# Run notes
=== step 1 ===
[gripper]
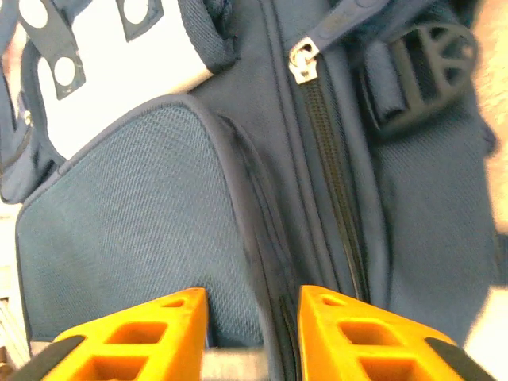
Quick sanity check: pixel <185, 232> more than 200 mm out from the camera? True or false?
False.

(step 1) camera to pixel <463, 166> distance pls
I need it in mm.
105 mm.

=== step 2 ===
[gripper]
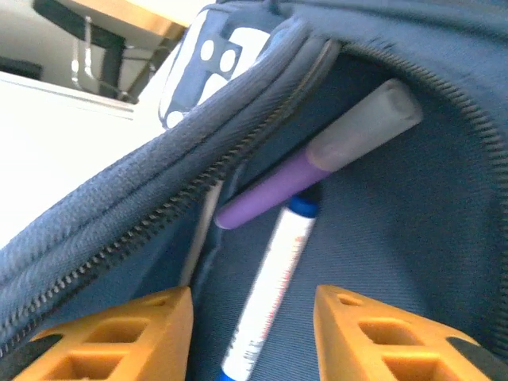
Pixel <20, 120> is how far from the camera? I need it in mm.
572 mm.

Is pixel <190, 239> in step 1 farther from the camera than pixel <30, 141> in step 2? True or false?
False.

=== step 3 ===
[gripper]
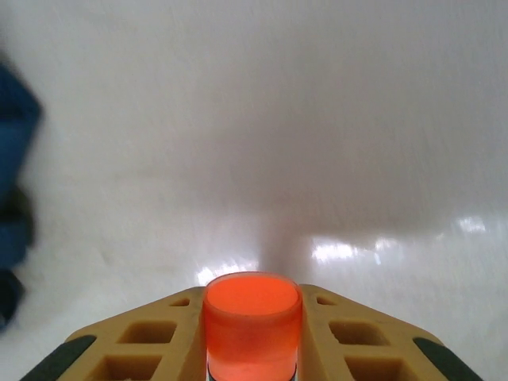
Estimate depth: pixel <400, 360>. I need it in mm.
59 mm.

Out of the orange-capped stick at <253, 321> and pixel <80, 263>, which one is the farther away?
Pixel <80, 263>.

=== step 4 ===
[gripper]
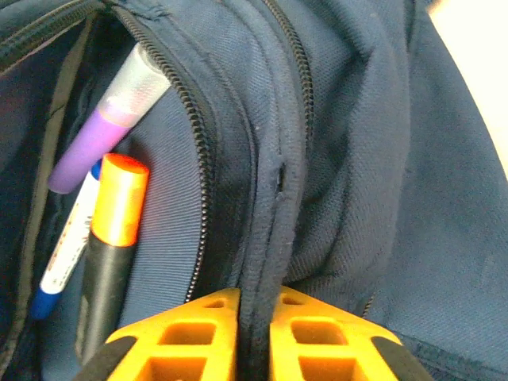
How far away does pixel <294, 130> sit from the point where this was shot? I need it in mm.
75 mm.

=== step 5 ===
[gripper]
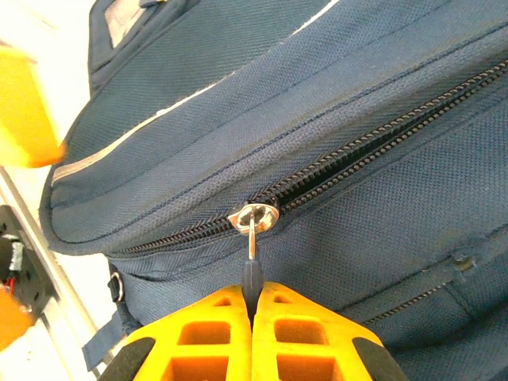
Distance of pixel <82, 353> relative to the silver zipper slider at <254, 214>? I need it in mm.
290 mm.

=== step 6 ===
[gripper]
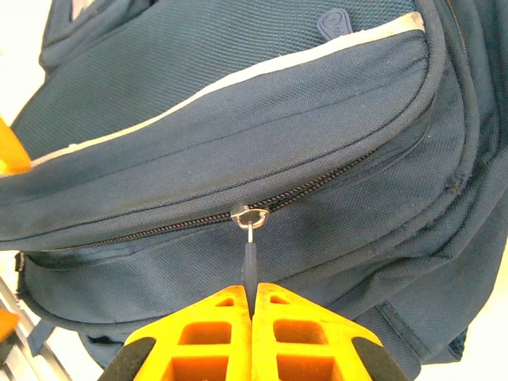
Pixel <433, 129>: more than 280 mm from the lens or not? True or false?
False.

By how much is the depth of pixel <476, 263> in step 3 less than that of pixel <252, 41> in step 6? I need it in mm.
54 mm.

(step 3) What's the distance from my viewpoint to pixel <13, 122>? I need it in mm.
120 mm.

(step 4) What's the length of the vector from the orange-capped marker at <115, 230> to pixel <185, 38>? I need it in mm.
73 mm.

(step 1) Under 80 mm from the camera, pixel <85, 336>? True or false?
True.

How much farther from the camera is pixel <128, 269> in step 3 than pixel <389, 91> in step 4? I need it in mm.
49 mm.

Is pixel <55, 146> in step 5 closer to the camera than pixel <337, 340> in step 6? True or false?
False.

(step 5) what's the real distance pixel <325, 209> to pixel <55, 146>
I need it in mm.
91 mm.

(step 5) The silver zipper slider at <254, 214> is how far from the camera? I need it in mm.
102 mm.

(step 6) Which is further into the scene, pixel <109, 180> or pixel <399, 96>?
Pixel <109, 180>.

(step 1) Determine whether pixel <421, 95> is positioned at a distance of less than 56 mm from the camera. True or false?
False.

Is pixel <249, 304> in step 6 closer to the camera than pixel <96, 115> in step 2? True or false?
True.

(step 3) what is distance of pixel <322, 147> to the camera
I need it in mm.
102 mm.

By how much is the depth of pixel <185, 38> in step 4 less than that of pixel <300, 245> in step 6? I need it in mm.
35 mm.

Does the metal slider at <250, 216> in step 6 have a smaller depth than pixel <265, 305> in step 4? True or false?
False.

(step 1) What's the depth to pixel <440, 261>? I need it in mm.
112 mm.

